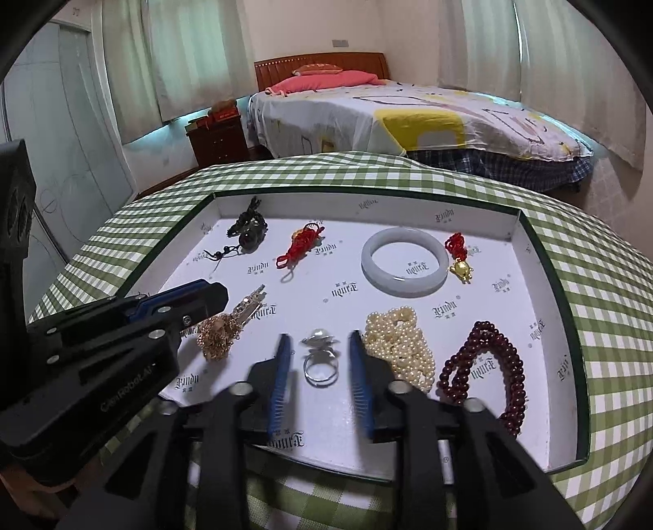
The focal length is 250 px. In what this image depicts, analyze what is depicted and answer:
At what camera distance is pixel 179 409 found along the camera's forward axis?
0.207 ft

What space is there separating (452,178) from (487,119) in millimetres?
502

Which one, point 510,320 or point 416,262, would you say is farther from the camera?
point 416,262

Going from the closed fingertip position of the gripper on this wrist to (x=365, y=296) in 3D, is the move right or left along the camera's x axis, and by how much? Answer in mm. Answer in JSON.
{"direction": "right", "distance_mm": 32}

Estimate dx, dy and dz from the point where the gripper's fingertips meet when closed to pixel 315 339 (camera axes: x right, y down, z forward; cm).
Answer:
(-0.3, 0.1, 2.3)

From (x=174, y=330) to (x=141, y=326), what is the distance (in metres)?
0.017

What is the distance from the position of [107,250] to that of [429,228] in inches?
18.39

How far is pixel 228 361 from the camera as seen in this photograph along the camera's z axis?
0.150m

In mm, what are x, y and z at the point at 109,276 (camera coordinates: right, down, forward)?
(-278, -5, 249)

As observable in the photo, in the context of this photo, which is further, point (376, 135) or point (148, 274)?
point (376, 135)

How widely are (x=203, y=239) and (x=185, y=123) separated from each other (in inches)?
92.08

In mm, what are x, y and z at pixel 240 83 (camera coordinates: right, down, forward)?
(-693, -1750, 1640)

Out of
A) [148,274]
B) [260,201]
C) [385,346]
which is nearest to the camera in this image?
[385,346]

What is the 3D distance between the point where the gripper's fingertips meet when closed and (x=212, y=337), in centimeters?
7.6

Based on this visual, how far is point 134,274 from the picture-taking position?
0.182 metres

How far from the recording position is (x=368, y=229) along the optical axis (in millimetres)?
225

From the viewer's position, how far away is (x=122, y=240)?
32.0cm

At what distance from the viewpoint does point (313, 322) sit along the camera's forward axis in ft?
0.540

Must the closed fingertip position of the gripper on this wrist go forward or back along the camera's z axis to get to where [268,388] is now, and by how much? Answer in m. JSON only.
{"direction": "back", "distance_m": 0.048}

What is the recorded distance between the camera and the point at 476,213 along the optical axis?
0.612 feet

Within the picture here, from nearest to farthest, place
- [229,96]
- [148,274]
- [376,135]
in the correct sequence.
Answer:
1. [148,274]
2. [376,135]
3. [229,96]

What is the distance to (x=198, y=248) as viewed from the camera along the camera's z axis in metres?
0.247

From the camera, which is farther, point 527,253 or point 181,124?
point 181,124

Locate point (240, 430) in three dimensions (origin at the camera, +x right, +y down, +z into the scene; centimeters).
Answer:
(-2.3, 4.4, 6.1)

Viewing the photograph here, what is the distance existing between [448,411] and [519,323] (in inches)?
4.76

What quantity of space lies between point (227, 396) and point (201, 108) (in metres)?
2.477

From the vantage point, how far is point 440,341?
139 mm
